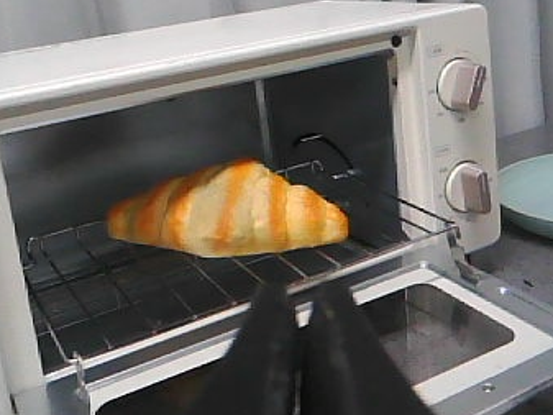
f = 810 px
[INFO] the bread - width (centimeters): 5.6
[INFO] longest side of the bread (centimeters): 14.5
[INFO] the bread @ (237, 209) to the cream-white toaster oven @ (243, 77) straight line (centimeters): 8.0
